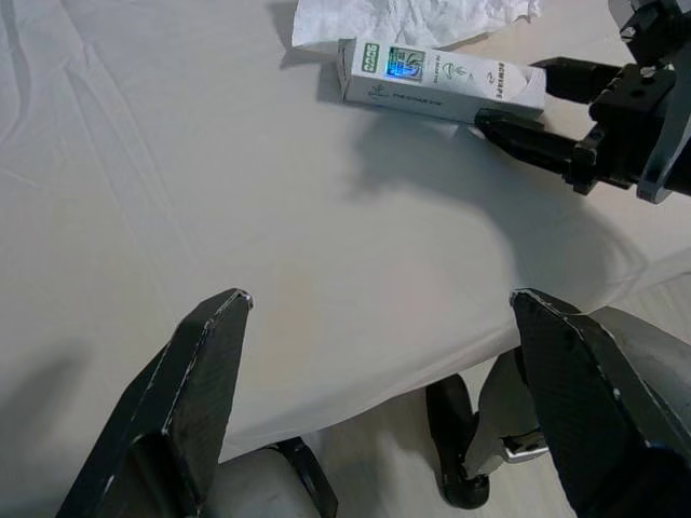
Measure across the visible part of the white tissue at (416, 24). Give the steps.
Actual size ≈ 15.2 cm
Opposite edges: (294, 24), (507, 24)
Size in the image = 507 - 294 = 213 px
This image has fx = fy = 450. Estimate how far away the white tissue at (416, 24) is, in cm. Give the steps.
Depth = focal length * actual size / size in the image = 450 * 15.2 / 213 = 32.1 cm
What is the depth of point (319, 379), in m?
0.239
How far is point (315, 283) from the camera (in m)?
0.253
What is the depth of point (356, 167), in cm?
27.8
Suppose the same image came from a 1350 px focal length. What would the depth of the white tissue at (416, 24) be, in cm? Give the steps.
Depth = focal length * actual size / size in the image = 1350 * 15.2 / 213 = 96.3 cm
